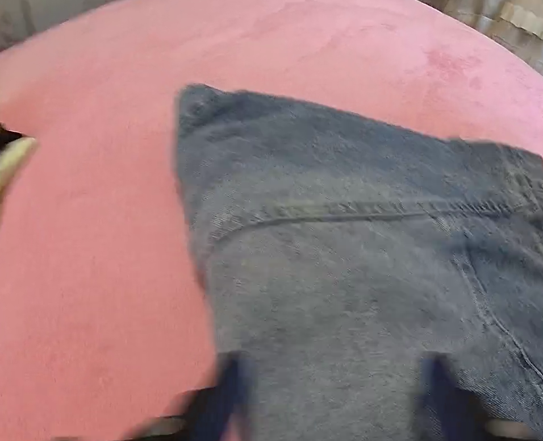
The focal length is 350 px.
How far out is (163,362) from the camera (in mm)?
183

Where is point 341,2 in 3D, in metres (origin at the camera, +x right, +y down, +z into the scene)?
(0.131, -0.500, 0.671)

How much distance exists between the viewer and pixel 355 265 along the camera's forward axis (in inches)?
6.51

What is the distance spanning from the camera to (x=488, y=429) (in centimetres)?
5.9

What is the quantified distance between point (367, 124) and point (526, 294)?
0.164 metres

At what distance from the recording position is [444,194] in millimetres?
211

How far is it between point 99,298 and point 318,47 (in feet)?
1.421

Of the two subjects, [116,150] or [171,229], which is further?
[116,150]

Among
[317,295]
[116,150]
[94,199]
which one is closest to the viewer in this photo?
[317,295]

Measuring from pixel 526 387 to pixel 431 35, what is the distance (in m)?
0.600

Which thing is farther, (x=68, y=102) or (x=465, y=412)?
(x=68, y=102)

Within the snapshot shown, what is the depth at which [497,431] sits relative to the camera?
0.057 metres

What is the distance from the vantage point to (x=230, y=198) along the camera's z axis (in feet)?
0.655

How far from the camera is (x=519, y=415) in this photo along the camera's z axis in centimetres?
11.2

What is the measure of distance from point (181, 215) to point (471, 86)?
0.394 meters

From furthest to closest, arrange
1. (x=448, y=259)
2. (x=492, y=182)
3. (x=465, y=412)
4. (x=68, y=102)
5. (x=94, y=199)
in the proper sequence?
(x=68, y=102) > (x=94, y=199) > (x=492, y=182) > (x=448, y=259) > (x=465, y=412)

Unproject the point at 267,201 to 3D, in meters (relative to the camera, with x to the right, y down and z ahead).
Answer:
(-0.002, -0.010, 0.191)

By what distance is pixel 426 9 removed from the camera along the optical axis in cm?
65.1

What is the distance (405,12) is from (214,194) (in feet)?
2.237

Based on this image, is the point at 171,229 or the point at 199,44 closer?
the point at 171,229

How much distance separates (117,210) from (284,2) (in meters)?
0.655

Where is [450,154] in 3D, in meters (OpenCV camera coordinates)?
(0.136, -0.055, 0.243)

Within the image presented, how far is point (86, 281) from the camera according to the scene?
8.91 inches
